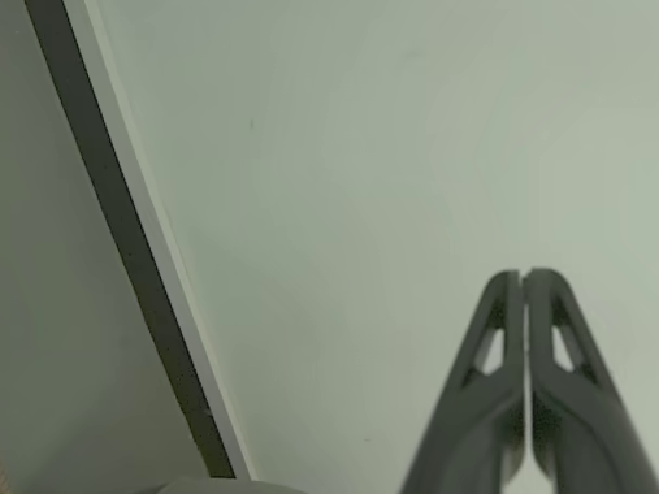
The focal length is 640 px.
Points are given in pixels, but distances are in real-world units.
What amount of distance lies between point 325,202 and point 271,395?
0.338 metres

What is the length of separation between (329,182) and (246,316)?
241 millimetres

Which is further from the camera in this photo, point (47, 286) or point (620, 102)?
point (47, 286)

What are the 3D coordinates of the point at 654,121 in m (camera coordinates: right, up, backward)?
(0.321, 0.128, -0.578)

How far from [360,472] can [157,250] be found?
449mm

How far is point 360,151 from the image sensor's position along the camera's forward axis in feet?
2.278

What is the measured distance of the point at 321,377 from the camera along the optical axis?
0.901 meters

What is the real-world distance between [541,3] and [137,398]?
0.700m

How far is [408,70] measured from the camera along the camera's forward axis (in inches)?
24.79

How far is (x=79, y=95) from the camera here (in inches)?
29.53

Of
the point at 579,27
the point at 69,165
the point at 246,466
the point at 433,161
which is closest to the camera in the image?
the point at 579,27

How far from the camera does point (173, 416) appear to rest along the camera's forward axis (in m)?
0.989

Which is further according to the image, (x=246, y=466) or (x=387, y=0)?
(x=246, y=466)

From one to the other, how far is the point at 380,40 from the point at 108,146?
1.092 ft

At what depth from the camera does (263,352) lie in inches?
35.49

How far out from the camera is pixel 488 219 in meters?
0.693

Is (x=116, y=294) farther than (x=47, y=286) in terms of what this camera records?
Yes

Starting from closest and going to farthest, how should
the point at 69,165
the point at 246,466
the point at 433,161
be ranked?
the point at 433,161 < the point at 69,165 < the point at 246,466

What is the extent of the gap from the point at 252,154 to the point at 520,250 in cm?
31.5

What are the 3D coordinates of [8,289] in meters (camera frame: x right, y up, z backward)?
(-0.301, -0.041, -0.710)

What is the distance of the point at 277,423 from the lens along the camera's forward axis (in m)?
0.977

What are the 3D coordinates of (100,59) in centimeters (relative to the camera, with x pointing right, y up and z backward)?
(-22.4, 19.1, -71.5)

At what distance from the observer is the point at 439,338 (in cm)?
80.6
